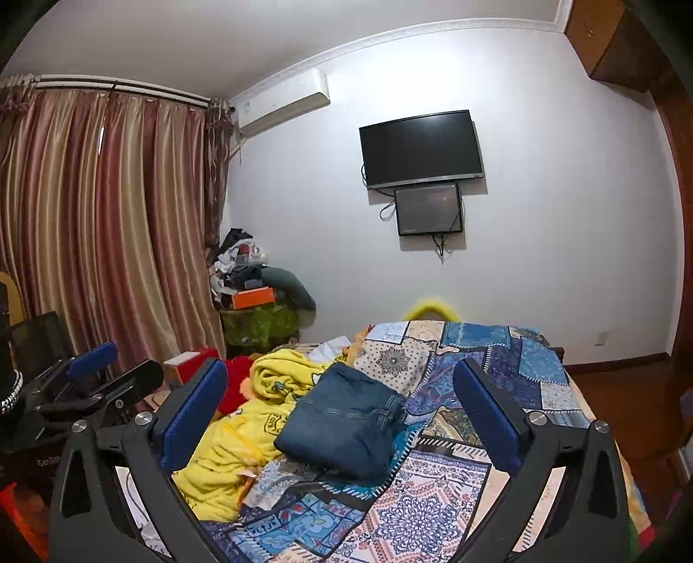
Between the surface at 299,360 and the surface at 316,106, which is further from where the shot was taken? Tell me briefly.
The surface at 316,106, I'd say.

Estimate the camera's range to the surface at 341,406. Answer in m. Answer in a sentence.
That's 0.552 meters.

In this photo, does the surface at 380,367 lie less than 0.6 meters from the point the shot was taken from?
No

